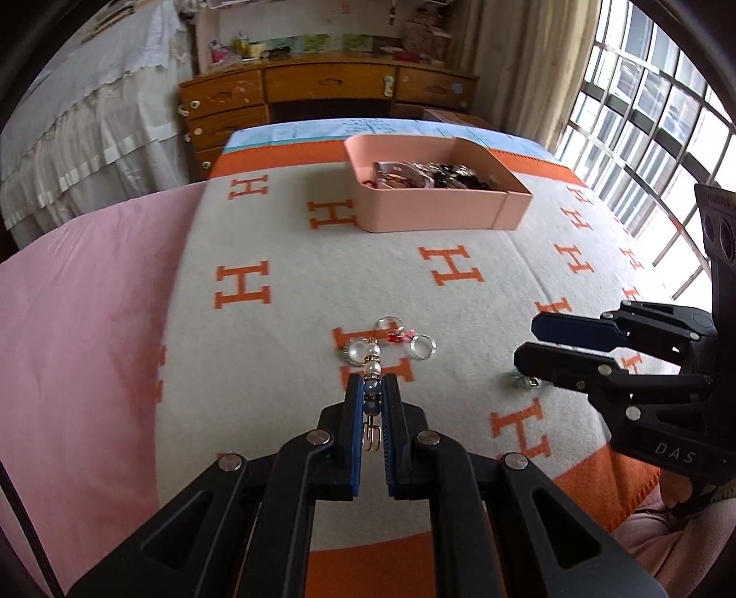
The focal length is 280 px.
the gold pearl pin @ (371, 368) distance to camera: 132 mm
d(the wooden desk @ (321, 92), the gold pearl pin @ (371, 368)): 1106 mm
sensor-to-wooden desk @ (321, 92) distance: 820 mm
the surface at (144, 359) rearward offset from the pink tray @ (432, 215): 51 mm
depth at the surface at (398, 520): 127 mm
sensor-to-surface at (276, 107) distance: 868 mm
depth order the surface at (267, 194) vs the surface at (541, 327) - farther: the surface at (267, 194)
